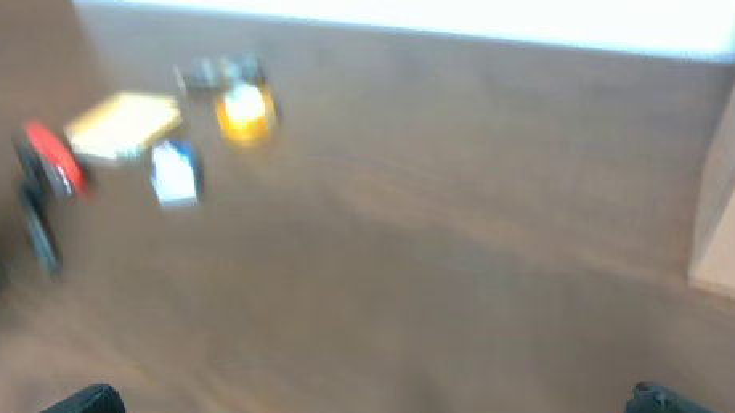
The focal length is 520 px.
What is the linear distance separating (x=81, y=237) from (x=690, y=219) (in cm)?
44.4

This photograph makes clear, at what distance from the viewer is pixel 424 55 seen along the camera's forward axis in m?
0.600

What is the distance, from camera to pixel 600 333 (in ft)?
0.947

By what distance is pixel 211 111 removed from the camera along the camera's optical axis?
53.8 cm

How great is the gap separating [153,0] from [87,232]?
1.948ft

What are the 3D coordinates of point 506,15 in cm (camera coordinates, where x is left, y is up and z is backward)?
(-16.1, 22.1, -61.5)

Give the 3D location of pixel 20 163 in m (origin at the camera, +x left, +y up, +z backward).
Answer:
(0.330, 0.041, -0.493)

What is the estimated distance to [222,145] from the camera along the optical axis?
1.589 ft

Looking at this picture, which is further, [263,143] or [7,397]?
[263,143]

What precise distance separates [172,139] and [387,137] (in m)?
0.207

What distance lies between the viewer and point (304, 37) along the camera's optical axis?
0.677 meters

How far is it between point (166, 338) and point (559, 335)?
0.232m

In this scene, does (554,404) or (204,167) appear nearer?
(554,404)

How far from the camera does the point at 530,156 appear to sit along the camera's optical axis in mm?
428

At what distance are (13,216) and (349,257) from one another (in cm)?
29.0

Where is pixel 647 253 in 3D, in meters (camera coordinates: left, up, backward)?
(-0.181, -0.030, -0.333)

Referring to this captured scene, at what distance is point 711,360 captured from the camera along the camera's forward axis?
0.269 metres

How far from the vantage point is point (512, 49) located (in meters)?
0.595

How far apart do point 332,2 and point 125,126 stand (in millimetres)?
342

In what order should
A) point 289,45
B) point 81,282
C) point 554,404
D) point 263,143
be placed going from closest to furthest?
point 554,404, point 81,282, point 263,143, point 289,45

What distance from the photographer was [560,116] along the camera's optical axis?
474 millimetres

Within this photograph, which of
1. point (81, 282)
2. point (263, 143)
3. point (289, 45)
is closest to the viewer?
point (81, 282)
